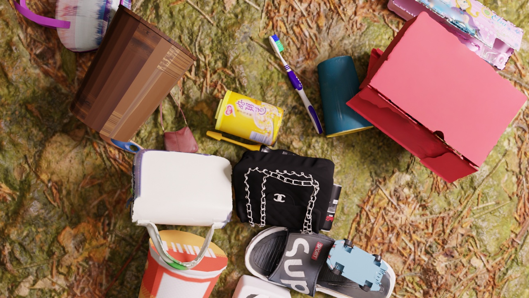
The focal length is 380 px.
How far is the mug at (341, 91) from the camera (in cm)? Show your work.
Endpoints: (330, 58), (350, 133)
Real span ~ 12.8 cm
Span in pixels = sqrt((350 - 330)**2 + (133 - 58)**2) = 78 px
Depth = focal length * real span / span in pixels = 380 * 12.8 / 78 = 62.4 cm
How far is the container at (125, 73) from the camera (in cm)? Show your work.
Endpoints: (159, 30), (92, 129)
Real span ~ 18.2 cm
Span in pixels = sqrt((159 - 92)**2 + (129 - 30)**2) = 120 px
Depth = focal length * real span / span in pixels = 380 * 18.2 / 120 = 57.6 cm
